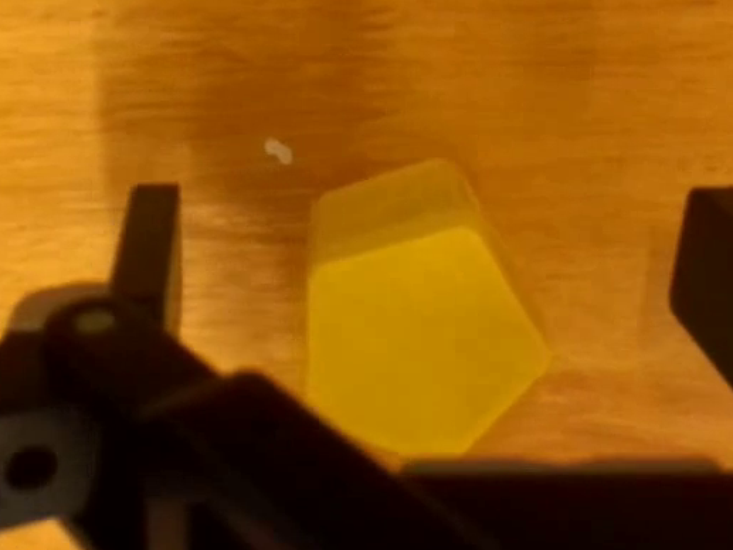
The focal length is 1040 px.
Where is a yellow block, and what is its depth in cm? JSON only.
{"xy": [421, 338], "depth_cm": 14.2}
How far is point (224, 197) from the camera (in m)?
0.19
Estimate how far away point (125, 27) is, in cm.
18.5
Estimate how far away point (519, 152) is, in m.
0.18
